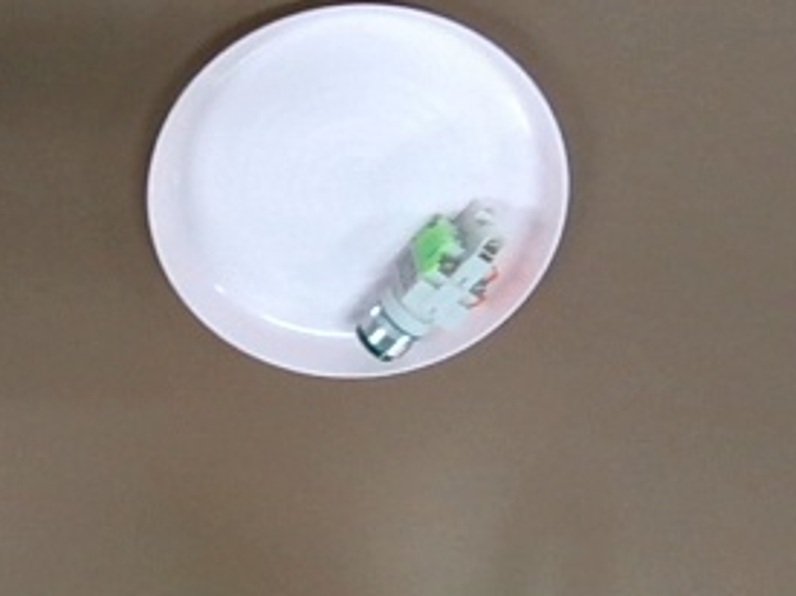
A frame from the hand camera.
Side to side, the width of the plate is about 18.4 centimeters.
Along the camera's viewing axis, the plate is 48.7 centimeters out.
